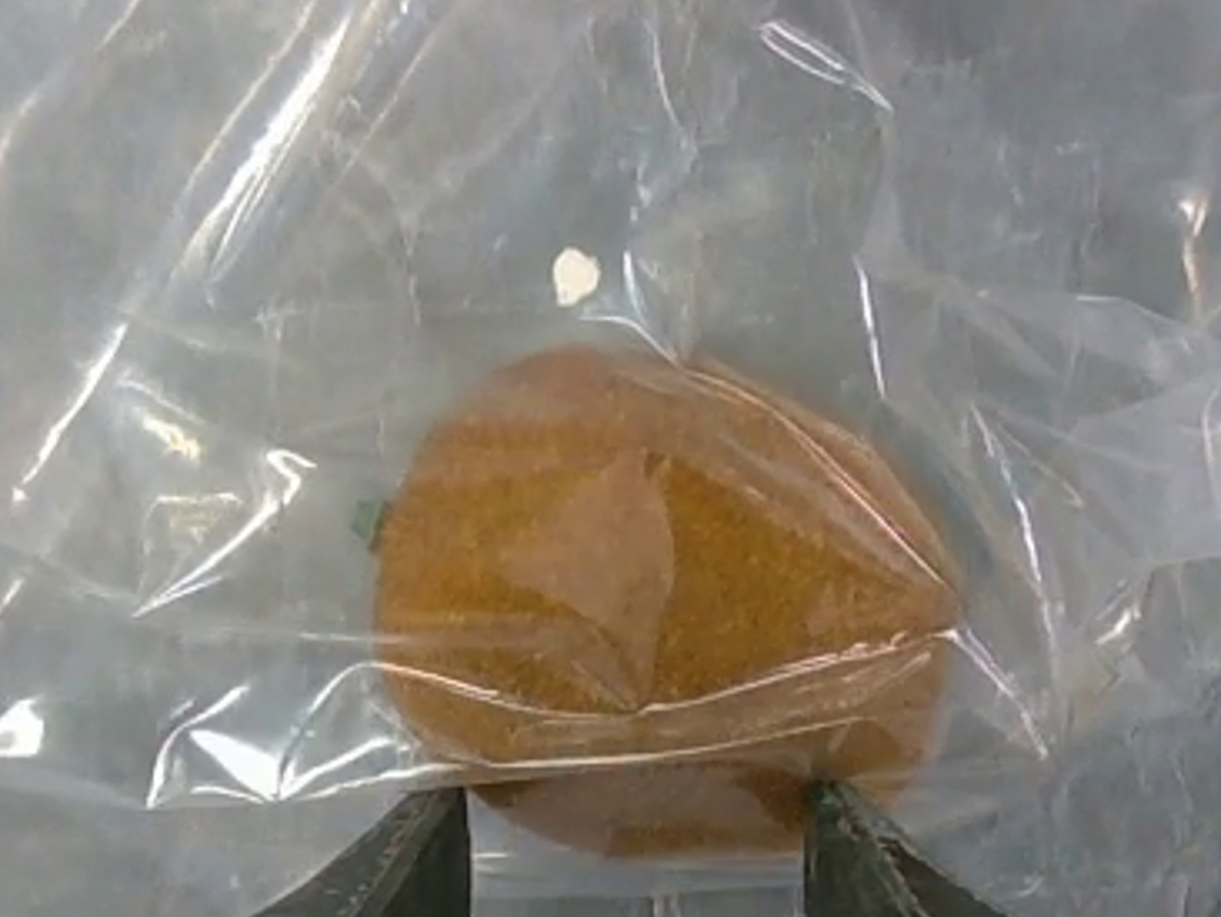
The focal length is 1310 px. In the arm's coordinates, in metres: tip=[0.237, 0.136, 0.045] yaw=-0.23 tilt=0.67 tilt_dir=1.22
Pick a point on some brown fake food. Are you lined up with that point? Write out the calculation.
Brown fake food: pixel (668, 598)
Going straight down, the gripper lands at: (634, 798)
Offset right in the picture: about 0.004 m
Offset up in the picture: about 0.023 m
Picture right, in the arm's axes = (cos(yaw), sin(yaw)) = (cos(-0.23), sin(-0.23)) = (0.974, -0.228)
Picture up, in the arm's axes = (-sin(yaw), cos(yaw)) = (0.228, 0.974)
Move = offset right * picture right + offset up * picture up = 0.004 * (0.974, -0.228) + 0.023 * (0.228, 0.974) = (0.009, 0.021) m
Goal = tip + move = (0.237, 0.136) + (0.009, 0.021) = (0.246, 0.157) m
Distance to move = sqrt(0.009^2 + 0.021^2) = 0.023 m
Lined up (within 0.02 m)? 0.023 >= 0.02, so no
